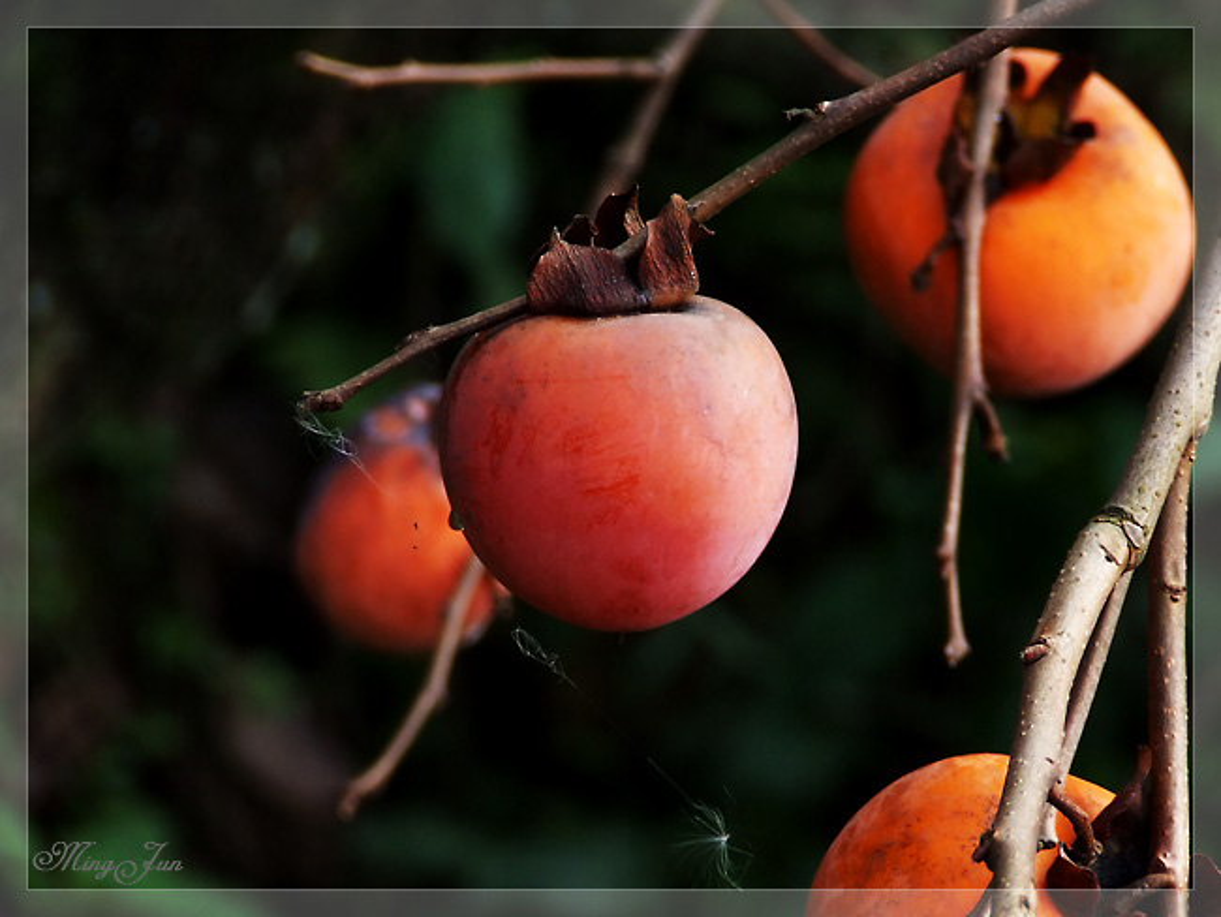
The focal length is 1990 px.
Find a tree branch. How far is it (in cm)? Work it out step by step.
Location: (1169, 688)
Edges: (1180, 910), (1191, 444)
Apparent size = sqrt((1191 - 1180)**2 + (910 - 444)**2) = 466 px
Real size ~ 8.4 cm
Distance from the camera = focal length * real size / apparent size = 1990 * 8.4 / 466 = 35.9 cm
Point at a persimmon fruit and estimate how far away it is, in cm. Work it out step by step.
Location: (618, 459)
Edges: (446, 481), (795, 433)
Apparent size = sqrt((795 - 446)**2 + (481 - 433)**2) = 352 px
Real size ~ 6.4 cm
Distance from the camera = focal length * real size / apparent size = 1990 * 6.4 / 352 = 36.2 cm
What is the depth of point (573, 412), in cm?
35.5
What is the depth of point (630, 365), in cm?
35.5
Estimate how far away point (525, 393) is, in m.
0.357
